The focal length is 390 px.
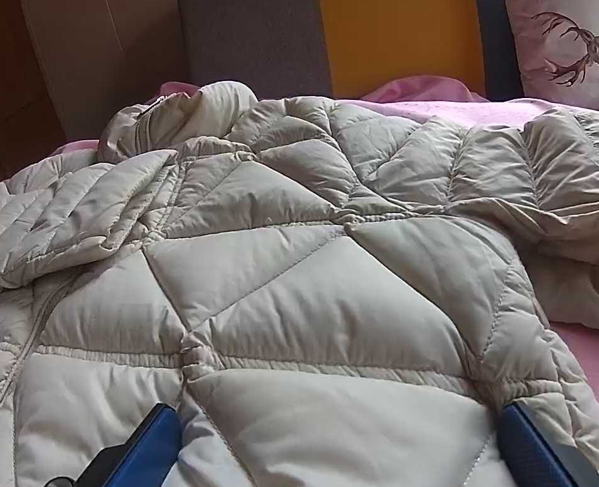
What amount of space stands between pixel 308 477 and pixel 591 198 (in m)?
0.16

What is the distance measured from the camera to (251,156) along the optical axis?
239mm

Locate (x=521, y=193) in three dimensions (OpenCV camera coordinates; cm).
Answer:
(10.5, -2.7, 16.3)

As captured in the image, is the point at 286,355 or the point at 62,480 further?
the point at 286,355

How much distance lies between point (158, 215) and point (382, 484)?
182 millimetres

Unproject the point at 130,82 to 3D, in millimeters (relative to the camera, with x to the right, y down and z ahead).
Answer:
(-620, -604, 1238)

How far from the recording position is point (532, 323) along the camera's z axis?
103 millimetres

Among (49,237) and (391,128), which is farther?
(391,128)

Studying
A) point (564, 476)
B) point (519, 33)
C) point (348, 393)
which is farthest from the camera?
point (519, 33)

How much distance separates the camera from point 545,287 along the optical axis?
0.456ft

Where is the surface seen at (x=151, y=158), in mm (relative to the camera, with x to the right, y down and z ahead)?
(-96, -57, 234)

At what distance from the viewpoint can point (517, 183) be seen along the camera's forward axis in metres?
0.17

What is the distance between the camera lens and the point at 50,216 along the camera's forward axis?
20.2 cm

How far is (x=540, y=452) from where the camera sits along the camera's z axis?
67 mm

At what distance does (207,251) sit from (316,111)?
5.60 inches

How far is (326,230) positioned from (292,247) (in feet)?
0.06

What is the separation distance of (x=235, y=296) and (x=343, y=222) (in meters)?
0.06

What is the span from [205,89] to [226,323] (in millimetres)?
225

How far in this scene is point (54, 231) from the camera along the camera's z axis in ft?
0.61

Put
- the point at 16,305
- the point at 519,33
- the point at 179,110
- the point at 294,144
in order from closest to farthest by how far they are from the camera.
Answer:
the point at 16,305
the point at 294,144
the point at 179,110
the point at 519,33

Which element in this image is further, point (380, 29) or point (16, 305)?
point (380, 29)

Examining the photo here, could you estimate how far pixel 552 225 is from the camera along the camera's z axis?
140 mm

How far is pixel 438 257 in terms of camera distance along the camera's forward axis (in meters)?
0.13
